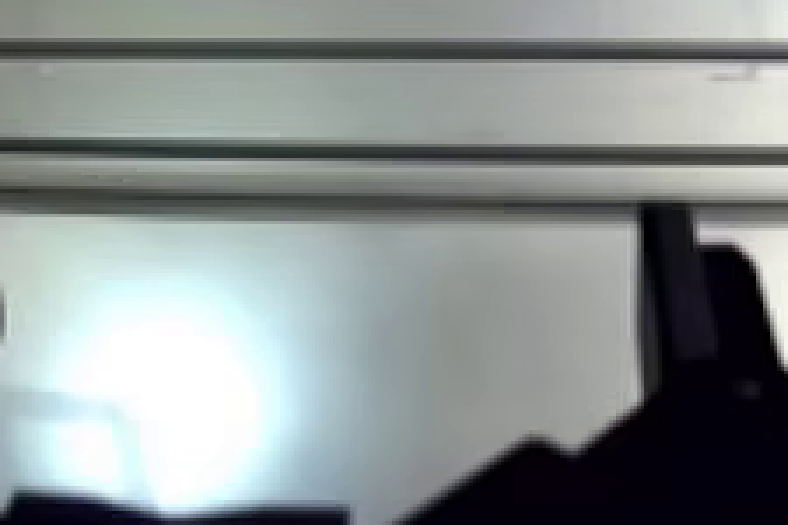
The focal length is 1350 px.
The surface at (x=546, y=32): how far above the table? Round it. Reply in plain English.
Measured up from the table, the surface at (x=546, y=32) is at 0 cm.
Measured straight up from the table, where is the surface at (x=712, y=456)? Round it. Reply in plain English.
Relative to the table, the height of the surface at (x=712, y=456) is 49 cm.
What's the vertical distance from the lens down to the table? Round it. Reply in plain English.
The camera is 58 cm above the table.
